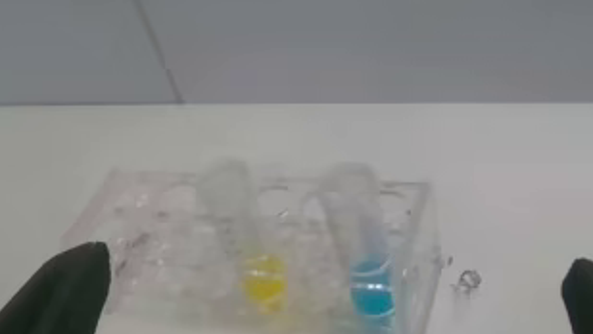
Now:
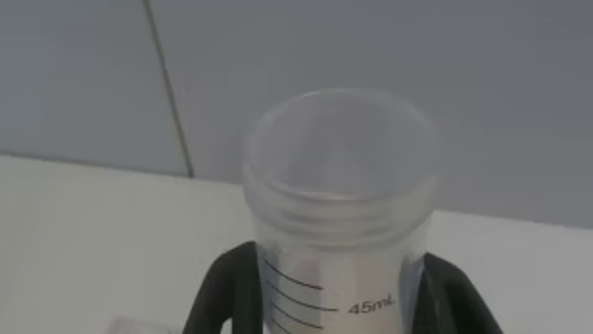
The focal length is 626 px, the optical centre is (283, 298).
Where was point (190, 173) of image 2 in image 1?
[179, 100]
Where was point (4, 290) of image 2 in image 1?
[60, 187]
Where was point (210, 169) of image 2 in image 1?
[187, 95]
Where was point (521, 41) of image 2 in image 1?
out of view
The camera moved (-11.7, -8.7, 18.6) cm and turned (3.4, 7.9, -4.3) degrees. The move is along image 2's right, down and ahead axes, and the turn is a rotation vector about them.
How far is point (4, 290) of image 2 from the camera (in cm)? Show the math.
Match in image 1: (60, 187)
Lens distortion: small
Without the rotation = (60, 187) rotated by (-3.4, -7.9, 4.3) degrees = (-32, 199)
Shift in y = 199 - 290 = -91 px
Pixels from centre = 199 - 298 = -99 px
Depth = (focal length · move down - pixels from centre · move ahead) / shift = (626 · (-8.7) - (-99) · 18.6) / (-91) = (-5446.2 - (-1841.4)) / (-91) = -3604.8 / (-91) = 39.6 cm
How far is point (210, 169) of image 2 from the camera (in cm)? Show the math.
Match in image 1: (187, 95)
Lens distortion: small
Without the rotation = (187, 95) rotated by (-3.4, -7.9, 4.3) degrees = (113, 120)
Shift in x = 113 - 210 = -97 px
Pixels from centre = 113 - 283 = -170 px
Depth = (focal length · move right - pixels from centre · move ahead) / shift = (626 · (-11.7) - (-170) · 18.6) / (-97) = (-7324.2 - (-3162)) / (-97) = -4162.2 / (-97) = 42.9 cm
